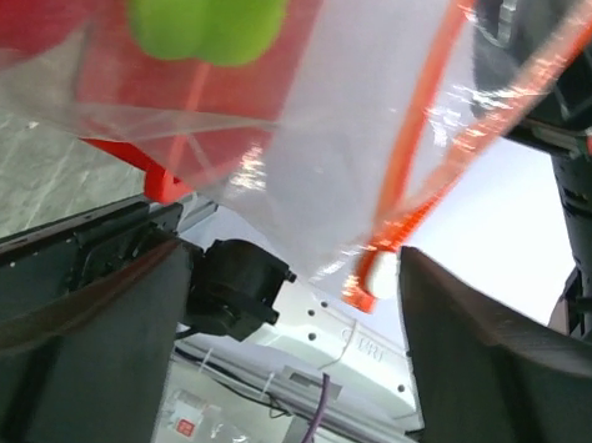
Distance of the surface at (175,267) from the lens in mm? 133 millimetres
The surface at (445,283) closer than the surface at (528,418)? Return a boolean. false
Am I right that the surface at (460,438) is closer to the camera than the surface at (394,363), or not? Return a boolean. true
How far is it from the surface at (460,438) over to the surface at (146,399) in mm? 70 millimetres
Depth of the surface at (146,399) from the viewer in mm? 115 millimetres
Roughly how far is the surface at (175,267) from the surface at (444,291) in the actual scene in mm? 70 millimetres
